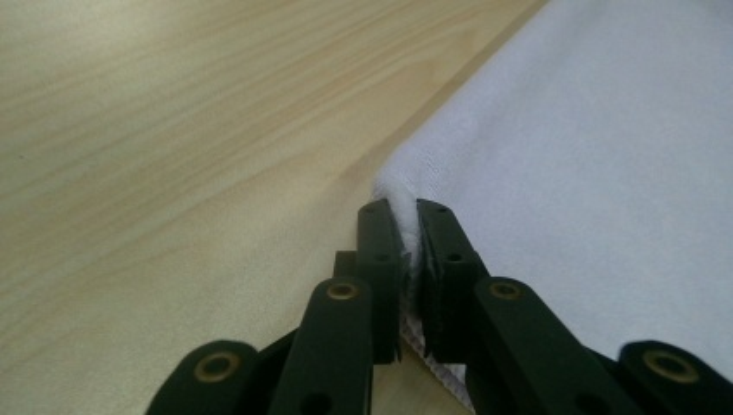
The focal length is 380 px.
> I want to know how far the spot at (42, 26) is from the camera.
Its depth is about 12.6 centimeters.
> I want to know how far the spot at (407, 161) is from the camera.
Its depth is about 11.9 centimeters.
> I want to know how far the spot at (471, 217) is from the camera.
Its depth is about 12.3 centimeters.
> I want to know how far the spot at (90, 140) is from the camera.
Its depth is about 11.2 centimeters.
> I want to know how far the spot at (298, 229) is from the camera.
Its depth is about 11.8 centimeters.
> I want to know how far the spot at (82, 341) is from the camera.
Its depth is about 8.9 centimeters.
